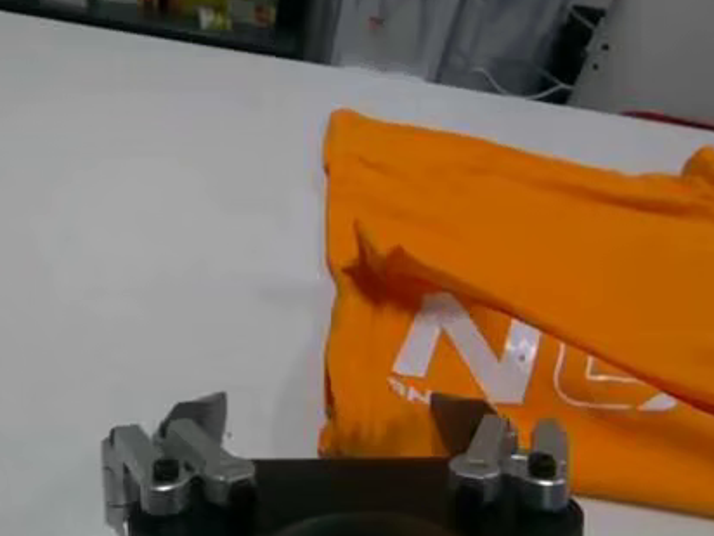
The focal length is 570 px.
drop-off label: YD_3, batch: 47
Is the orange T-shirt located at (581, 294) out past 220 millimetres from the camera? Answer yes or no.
Yes.
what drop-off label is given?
YD_3
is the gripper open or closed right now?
The gripper is open, with its two fingers spread apart.
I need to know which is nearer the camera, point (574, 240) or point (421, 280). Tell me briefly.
Point (421, 280) is the nearer one.
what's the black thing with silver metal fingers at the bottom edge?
the robot's gripper
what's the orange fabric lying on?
a white tabletop
